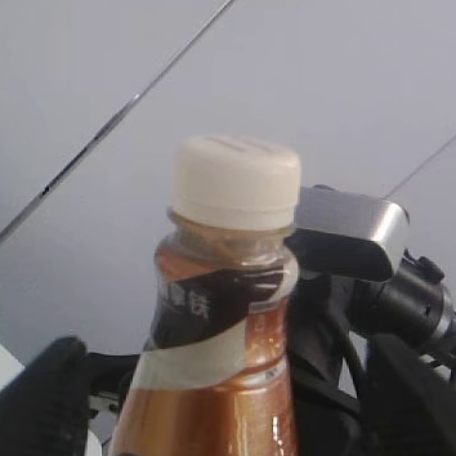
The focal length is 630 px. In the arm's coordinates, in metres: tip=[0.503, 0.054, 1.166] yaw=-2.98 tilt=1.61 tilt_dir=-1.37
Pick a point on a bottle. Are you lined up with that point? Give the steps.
Bottle: pixel (219, 390)
Where the gripper would land if it went straight down: below the picture
Error right in the picture: about 0.012 m
Error up in the picture: about 0.023 m
Picture right, in the arm's axes = (cos(yaw), sin(yaw)) = (cos(-2.98), sin(-2.98)) = (-0.987, -0.161)
Picture up, in the arm's axes = (-sin(yaw), cos(yaw)) = (0.161, -0.987)
Move = error right * picture right + error up * picture up = 0.012 * (-0.987, -0.161) + 0.023 * (0.161, -0.987) = (-0.008, -0.025) m
Target = tip + move = (0.503, 0.054) + (-0.008, -0.025) = (0.495, 0.029) m
Distance to move = sqrt((-0.008)^2 + (-0.025)^2) = 0.026 m
Lined up (within 0.02 m)? 0.026 >= 0.02, so no
